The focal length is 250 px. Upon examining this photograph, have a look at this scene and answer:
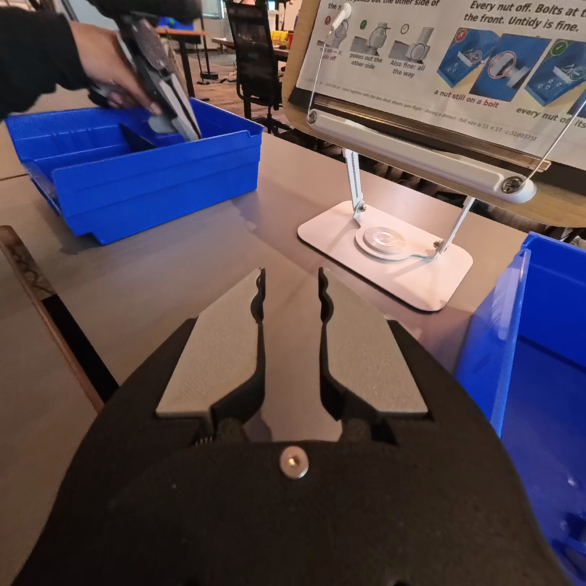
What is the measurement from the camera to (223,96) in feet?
13.432

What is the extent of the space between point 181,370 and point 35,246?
39.1 cm

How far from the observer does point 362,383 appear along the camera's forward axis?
0.070 m

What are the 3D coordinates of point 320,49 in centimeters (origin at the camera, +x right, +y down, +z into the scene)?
(2.9, -25.0, 25.2)

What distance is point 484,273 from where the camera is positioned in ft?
1.128

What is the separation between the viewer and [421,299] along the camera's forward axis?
29.6 centimetres

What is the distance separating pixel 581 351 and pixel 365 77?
34.2 centimetres

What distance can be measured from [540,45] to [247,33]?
117.96 inches

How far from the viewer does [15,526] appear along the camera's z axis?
5.89 inches

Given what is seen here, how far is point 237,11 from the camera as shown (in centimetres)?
210.7

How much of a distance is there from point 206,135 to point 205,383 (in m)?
0.552

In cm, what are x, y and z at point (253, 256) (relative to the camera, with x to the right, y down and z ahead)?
(-5.4, -5.0, 33.4)

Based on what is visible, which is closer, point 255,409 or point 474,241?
point 255,409

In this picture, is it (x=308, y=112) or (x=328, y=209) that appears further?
(x=328, y=209)

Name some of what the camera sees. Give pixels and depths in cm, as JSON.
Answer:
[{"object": "instruction board", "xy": [444, 63], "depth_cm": 19.6}, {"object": "white stand", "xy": [390, 263], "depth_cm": 33.9}, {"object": "grey table", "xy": [177, 279], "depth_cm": 29.6}]

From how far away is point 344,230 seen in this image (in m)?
0.384

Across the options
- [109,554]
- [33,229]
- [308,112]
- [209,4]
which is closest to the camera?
[109,554]

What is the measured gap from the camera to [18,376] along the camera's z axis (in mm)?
208
